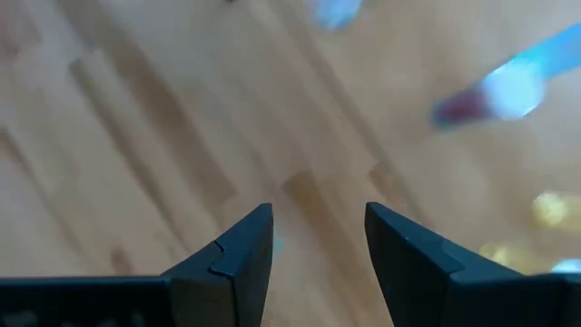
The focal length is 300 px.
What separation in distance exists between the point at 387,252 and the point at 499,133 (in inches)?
14.22

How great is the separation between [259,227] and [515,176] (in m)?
0.396

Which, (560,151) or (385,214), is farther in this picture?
(560,151)

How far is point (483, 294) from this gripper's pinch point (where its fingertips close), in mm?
63

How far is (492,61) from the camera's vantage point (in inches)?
14.34

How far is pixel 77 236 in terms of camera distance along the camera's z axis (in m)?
0.324

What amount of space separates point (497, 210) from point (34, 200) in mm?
539

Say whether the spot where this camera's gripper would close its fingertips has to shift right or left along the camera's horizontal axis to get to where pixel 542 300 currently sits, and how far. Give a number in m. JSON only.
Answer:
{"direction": "right", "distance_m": 0.023}

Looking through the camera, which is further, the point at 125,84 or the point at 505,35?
the point at 505,35

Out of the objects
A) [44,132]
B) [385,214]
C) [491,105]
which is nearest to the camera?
[385,214]

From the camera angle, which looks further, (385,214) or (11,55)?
(11,55)

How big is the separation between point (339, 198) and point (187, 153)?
18.3cm

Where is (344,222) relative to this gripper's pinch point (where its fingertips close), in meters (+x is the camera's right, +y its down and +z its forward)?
(0.045, 0.050, 0.236)

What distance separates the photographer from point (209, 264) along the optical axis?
6.2 centimetres

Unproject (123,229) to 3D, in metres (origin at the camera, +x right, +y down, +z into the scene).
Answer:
(-0.195, 0.074, 0.327)

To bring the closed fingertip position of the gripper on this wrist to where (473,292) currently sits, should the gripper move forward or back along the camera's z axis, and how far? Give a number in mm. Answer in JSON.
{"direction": "back", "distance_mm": 57}

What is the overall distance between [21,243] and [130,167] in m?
0.142

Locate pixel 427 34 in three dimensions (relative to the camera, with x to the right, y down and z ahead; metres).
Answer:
(0.160, -0.158, 0.360)

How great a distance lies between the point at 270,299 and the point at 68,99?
1.057 ft

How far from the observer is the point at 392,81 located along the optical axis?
35.5cm

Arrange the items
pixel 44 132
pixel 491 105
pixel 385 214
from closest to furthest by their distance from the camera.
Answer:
pixel 385 214 → pixel 44 132 → pixel 491 105

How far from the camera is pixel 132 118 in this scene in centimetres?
33.3

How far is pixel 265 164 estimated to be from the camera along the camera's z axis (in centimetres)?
34.1

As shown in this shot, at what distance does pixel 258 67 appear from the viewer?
344 mm

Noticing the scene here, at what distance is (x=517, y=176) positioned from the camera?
14.25 inches

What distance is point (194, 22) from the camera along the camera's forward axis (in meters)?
0.342

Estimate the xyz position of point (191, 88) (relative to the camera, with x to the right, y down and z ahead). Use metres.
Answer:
(-0.122, -0.087, 0.338)
